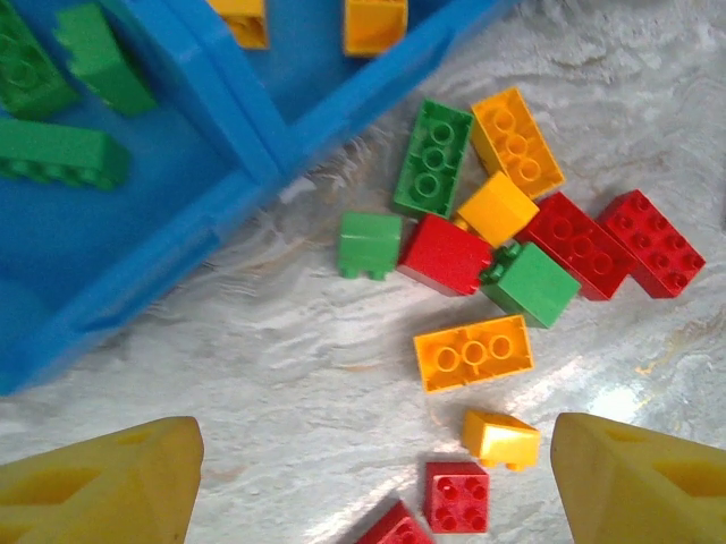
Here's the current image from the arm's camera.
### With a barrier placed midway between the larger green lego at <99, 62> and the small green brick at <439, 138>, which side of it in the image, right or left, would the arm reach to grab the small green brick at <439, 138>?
Right

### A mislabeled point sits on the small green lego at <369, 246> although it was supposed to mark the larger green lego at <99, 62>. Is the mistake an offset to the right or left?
Right

